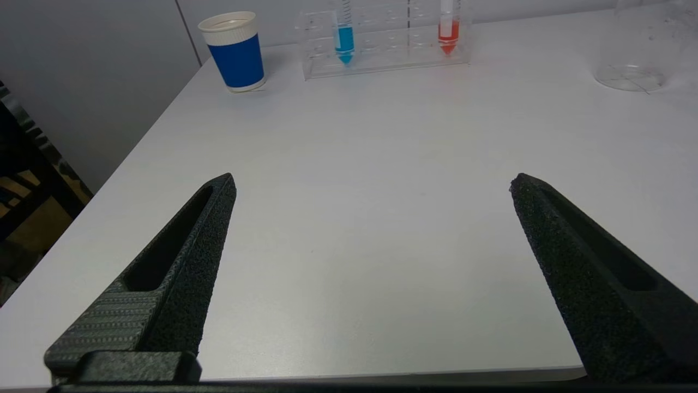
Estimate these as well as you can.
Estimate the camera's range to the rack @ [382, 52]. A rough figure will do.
~526 mm
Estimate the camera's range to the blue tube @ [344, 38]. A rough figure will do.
~492 mm
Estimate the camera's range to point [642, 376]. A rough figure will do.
~65 mm
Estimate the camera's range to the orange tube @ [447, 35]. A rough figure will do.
~487 mm
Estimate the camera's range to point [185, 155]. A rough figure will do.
~404 mm
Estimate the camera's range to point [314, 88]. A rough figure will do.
~494 mm
